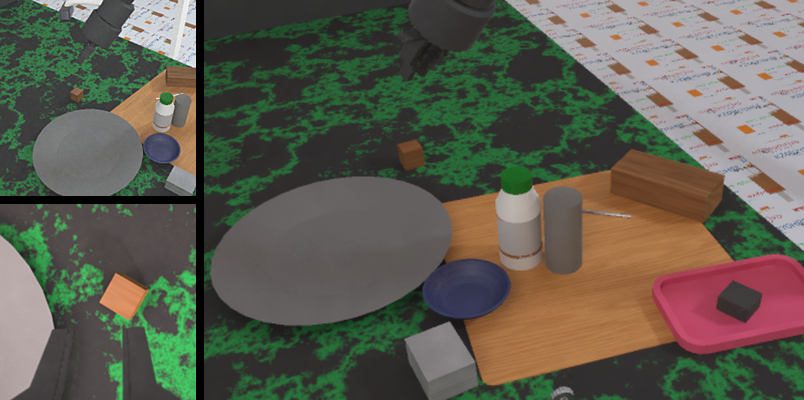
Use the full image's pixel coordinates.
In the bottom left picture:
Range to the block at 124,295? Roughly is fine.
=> 20 cm
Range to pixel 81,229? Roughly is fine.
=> 24 cm
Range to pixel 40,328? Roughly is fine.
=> 24 cm
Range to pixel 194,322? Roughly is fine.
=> 22 cm
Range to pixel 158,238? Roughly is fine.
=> 22 cm
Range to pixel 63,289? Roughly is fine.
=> 25 cm
